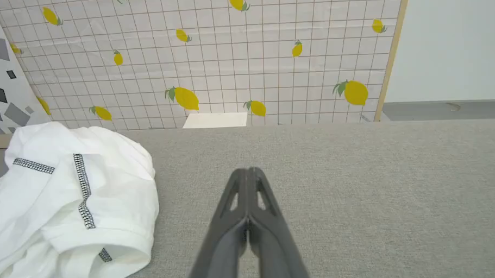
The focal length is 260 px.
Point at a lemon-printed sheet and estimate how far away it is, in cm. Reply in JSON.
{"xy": [144, 48], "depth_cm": 86.0}
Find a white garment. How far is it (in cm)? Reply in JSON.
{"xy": [55, 223], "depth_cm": 21.4}
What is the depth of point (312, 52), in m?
0.83
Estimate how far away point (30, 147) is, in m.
0.28
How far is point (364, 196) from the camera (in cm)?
28.9
